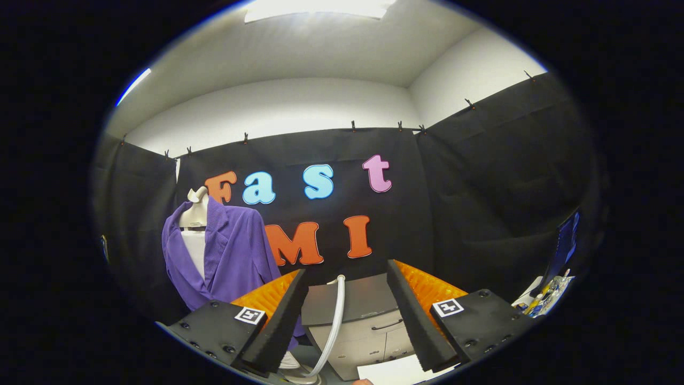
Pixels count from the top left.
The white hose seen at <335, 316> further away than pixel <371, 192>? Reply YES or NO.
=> NO.
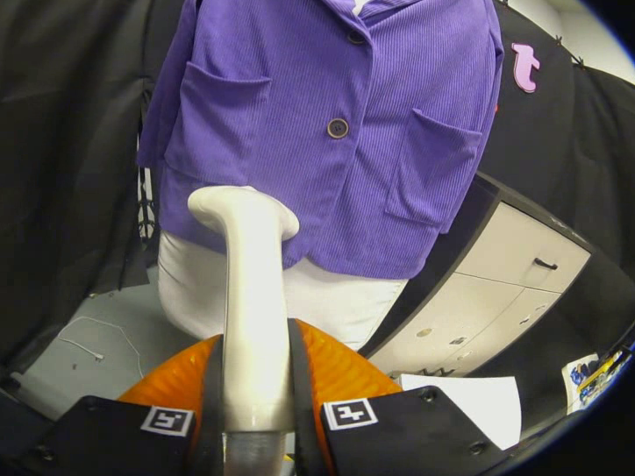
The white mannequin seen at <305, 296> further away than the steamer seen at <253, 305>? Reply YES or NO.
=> YES.
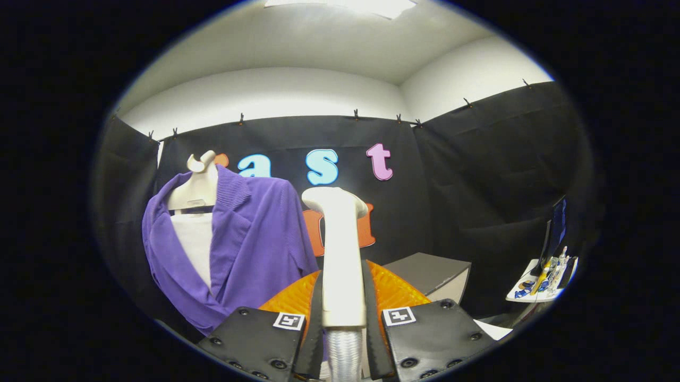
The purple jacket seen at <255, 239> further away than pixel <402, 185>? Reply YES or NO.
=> NO.
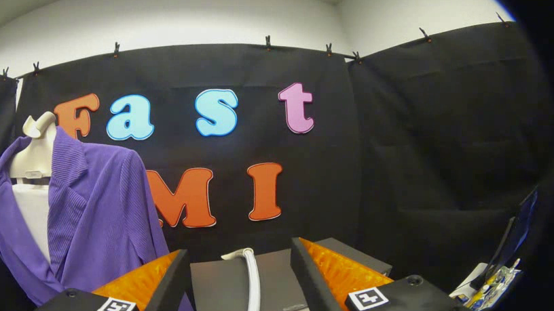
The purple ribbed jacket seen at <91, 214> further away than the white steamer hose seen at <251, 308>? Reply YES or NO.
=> NO.
